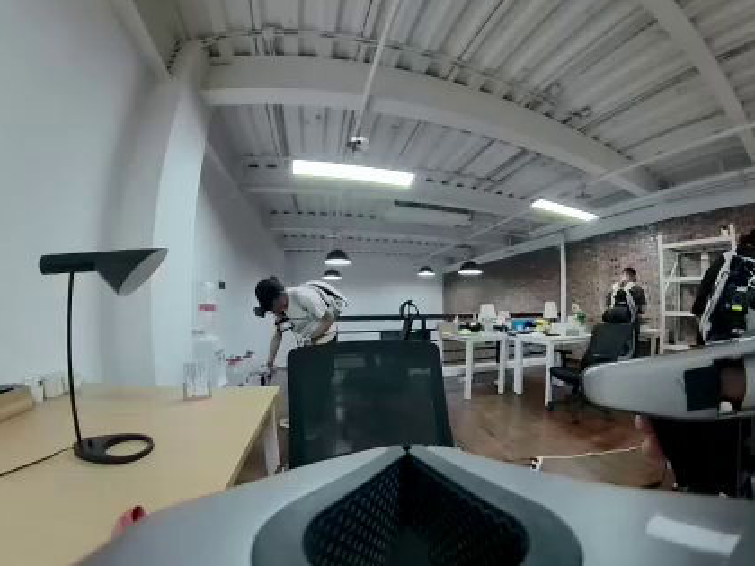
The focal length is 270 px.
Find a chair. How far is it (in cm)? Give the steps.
Position in the image: (362, 396)
Edge pixels: (288, 406), (443, 386)
Size in pixels = sqrt((443 - 288)^2 + (406 - 386)^2) = 156 px
Actual size ≈ 47.7 cm
Distance = focal length * actual size / size in pixels = 270 * 47.7 / 156 = 82.6 cm
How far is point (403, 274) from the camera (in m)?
5.328
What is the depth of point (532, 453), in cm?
181.1
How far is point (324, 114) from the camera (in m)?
2.208
